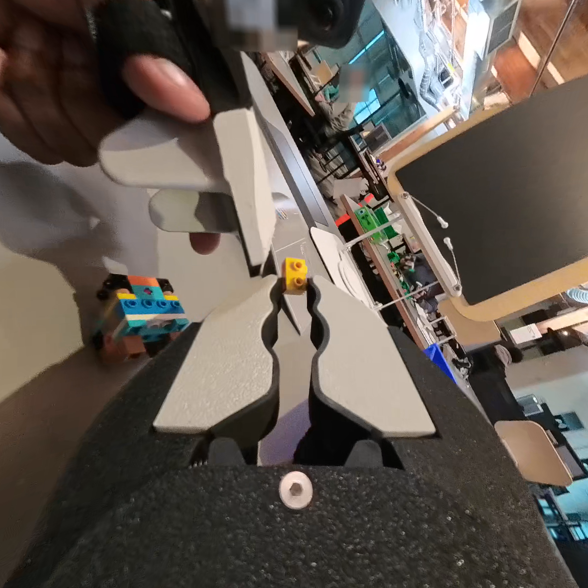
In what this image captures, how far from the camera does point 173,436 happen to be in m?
0.062

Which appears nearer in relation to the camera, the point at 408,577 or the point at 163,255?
the point at 408,577

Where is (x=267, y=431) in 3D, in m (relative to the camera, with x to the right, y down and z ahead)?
(-0.007, 0.038, 0.078)

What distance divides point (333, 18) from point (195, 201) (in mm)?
126

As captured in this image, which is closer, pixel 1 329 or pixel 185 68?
pixel 185 68

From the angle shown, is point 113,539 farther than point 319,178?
No

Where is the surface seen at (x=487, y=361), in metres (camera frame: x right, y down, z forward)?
(1.548, 0.535, 2.206)

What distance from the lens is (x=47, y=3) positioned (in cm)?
10.3

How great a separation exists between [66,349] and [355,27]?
0.231 metres

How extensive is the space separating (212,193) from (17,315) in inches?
4.17

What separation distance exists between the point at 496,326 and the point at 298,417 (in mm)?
1798

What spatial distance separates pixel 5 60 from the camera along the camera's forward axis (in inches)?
4.49

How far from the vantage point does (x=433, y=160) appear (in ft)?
1.680

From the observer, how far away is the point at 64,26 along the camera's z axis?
0.112 m

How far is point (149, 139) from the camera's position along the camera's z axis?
10.5 centimetres

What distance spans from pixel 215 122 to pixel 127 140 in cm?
3.4

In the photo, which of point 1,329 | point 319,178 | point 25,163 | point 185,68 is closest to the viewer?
point 185,68

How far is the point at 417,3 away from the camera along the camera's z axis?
4.963 meters

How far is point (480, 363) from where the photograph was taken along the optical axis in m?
2.237

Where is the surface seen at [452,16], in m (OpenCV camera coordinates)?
(2.549, -4.477, 4.500)

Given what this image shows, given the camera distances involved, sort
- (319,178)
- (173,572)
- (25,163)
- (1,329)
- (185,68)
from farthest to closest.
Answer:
(319,178)
(25,163)
(1,329)
(185,68)
(173,572)

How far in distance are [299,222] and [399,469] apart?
358mm

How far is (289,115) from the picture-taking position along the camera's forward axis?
3.661 meters
